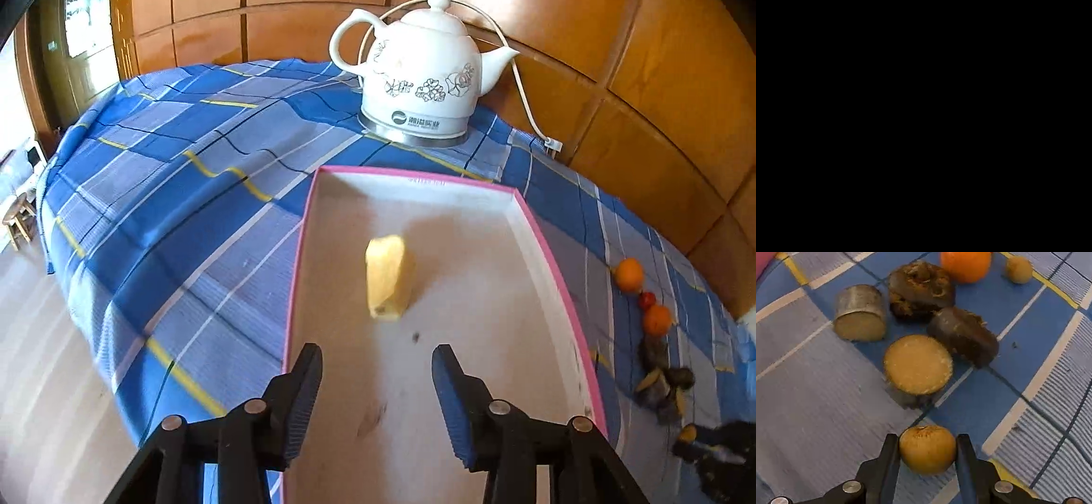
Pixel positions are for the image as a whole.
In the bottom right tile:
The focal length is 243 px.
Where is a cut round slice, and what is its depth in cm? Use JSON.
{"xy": [918, 365], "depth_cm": 12.3}
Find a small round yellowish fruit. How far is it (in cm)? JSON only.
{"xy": [928, 449], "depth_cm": 10.5}
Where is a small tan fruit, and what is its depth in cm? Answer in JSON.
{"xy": [1018, 269], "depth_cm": 17.1}
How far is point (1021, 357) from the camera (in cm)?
15.7
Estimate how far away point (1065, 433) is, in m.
0.137
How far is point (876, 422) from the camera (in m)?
0.136
